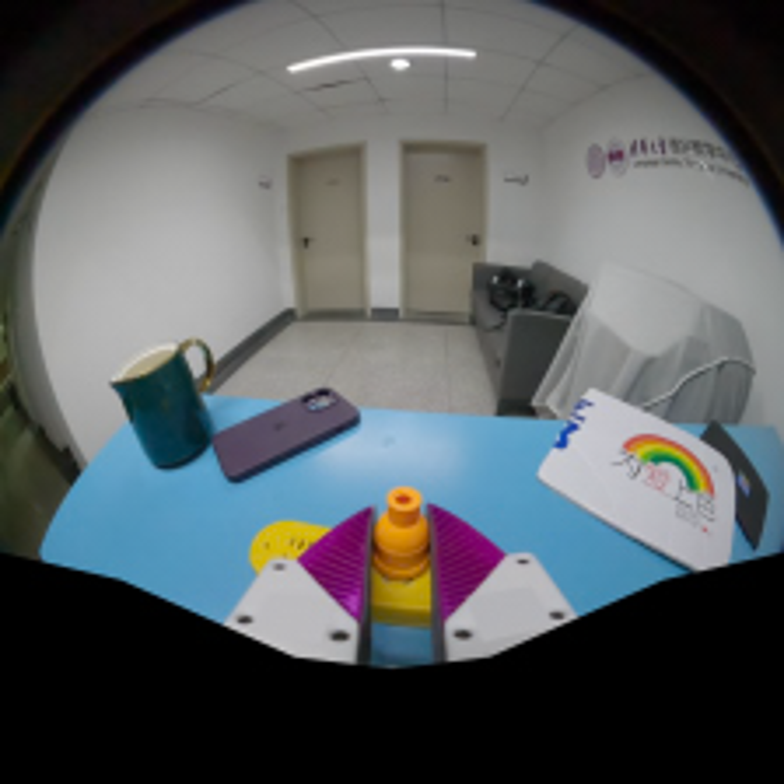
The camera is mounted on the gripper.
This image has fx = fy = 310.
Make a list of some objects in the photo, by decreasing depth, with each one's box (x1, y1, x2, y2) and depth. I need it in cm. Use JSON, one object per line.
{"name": "beige door", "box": [290, 147, 368, 312], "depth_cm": 286.5}
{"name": "beige door", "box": [402, 144, 486, 315], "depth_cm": 270.9}
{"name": "black bag", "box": [486, 270, 536, 312], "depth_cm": 224.4}
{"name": "black bag", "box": [536, 290, 578, 315], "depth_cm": 174.5}
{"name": "gray sofa", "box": [472, 262, 588, 416], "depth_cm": 145.9}
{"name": "purple smartphone", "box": [214, 388, 360, 483], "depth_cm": 28.7}
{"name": "teal ceramic mug", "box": [112, 340, 214, 469], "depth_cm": 23.9}

